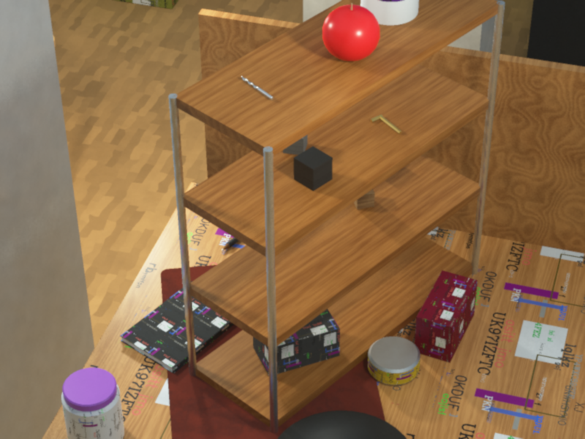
Query: Now find how far the hex key located at (x=386, y=122) is from the book located at (x=170, y=334). Tell me briefly.
Result: The distance is about 0.52m.
Query: Under 1m from the camera, the book located at (x=170, y=334)?
Result: No
Query: Please report the distance between the lens and the spot at (x=151, y=46). Tell me briefly.
Result: It's about 4.28m away.
Query: How far into the scene is the box located at (x=445, y=315), counting from the camera? Tell me briefly.
Result: Around 2.31m.
Query: Estimate depth: the spot at (x=286, y=276). Tell me briefly.
Result: Close to 2.21m.
Query: How far away from the viewer does the can located at (x=393, y=360) sit? Tell me briefly.
Result: 2.29m or so.
